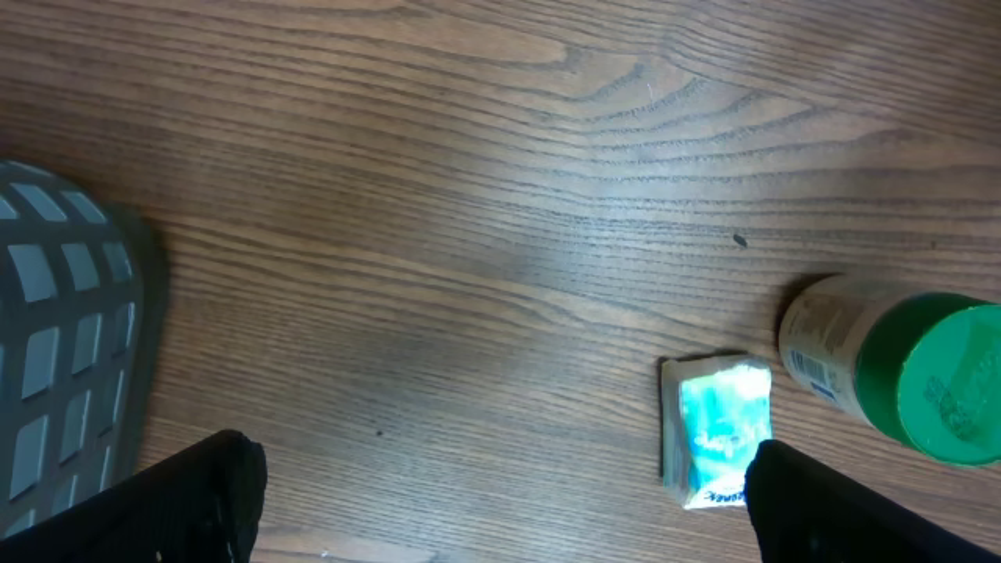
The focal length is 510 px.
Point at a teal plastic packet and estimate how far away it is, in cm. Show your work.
Position in the image: (713, 388)
Endpoints: (714, 357), (719, 506)
Size in the image = √((719 − 714)² + (506 − 357)²) = 149 px
Actual size ≈ 7.5 cm
Distance = focal length × actual size / size in the image = 510 × 7.5 / 149 = 25.7 cm
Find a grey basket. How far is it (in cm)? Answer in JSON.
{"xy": [74, 391], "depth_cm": 18.8}
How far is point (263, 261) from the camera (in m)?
0.262
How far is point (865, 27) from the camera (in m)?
0.254
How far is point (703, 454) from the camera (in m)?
0.249
